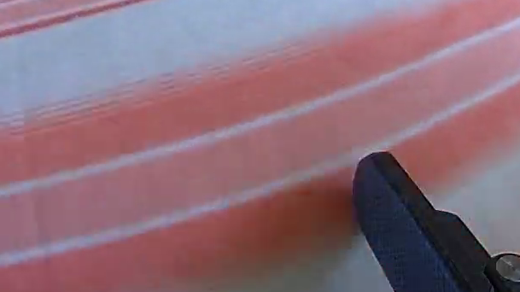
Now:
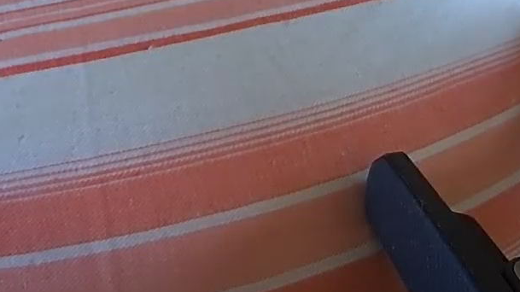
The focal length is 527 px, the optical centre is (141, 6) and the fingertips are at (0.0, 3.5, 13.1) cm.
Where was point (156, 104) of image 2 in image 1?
[78, 65]
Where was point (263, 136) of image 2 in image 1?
[170, 87]
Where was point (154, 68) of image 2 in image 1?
[76, 35]
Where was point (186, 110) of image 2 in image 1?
[103, 68]
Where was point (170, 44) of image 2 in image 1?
[91, 15]
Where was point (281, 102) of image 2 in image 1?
[188, 58]
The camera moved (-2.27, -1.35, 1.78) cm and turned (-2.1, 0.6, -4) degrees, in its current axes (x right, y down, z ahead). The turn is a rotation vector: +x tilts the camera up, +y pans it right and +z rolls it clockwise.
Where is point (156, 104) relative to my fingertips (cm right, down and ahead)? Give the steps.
In image 1: (78, 65)
Lens distortion: small
With the camera's turn undone = (78, 65) rotated by (2.1, -0.6, 4) degrees = (69, 41)
Disparity in x = 69 - 156 = -87 px
Pixels from centre = 69 - 141 = -72 px
Depth = (focal length * move right - pixels from centre * move ahead) / disparity = (527 * (-2.27) - (-72) * 1.78) / (-87) = (-1196.29 - (-128.16)) / (-87) = -1068.13 / (-87) = 12.3 cm
Right of the camera = (x - centre x) * depth / focal length = (156 - 141) * 12.3 / 527 = 0.4 cm
Down from the camera = (y - centre y) * depth / focal length = (104 - 6) * 12.3 / 527 = 2.3 cm
Offset = (right, down, depth) - fingertips = (0.4, 2.3, 12.3) - (0.0, 3.5, 13.1) = (0.4, -1.2, -0.8) cm
If I closed now, would that point be between the fingertips? maybe
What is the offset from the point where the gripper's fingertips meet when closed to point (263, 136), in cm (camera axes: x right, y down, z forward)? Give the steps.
In image 1: (170, 87)
Lens distortion: small
With the camera's turn undone = (170, 87) rotated by (2.1, -0.6, 4) degrees = (159, 69)
Disparity in x = 159 - 263 = -104 px
Pixels from centre = 159 - 141 = 18 px
Depth = (focal length * move right - pixels from centre * move ahead) / disparity = (527 * (-2.27) - 18 * 1.78) / (-104) = (-1196.29 - 32.04) / (-104) = -1228.33 / (-104) = 11.8 cm
Right of the camera = (x - centre x) * depth / focal length = (263 - 141) * 11.8 / 527 = 2.7 cm
Down from the camera = (y - centre y) * depth / focal length = (136 - 6) * 11.8 / 527 = 2.9 cm
Offset = (right, down, depth) - fingertips = (2.7, 2.9, 11.8) - (0.0, 3.5, 13.1) = (2.7, -0.6, -1.3) cm
If I closed now, would that point be between the fingertips? maybe
